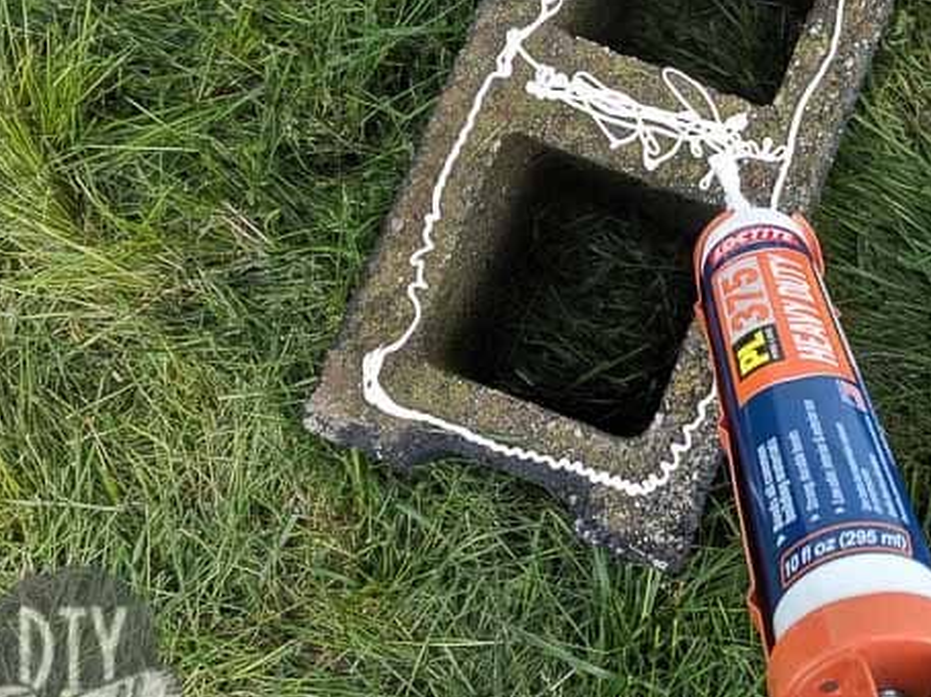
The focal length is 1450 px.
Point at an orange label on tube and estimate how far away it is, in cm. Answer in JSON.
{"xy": [776, 322], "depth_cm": 55.7}
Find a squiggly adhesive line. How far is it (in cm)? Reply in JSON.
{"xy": [620, 134], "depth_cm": 74.9}
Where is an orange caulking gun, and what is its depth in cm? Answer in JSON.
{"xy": [831, 534], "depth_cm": 50.5}
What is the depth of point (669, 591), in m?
0.789
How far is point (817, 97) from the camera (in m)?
0.753
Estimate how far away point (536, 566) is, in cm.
78.7
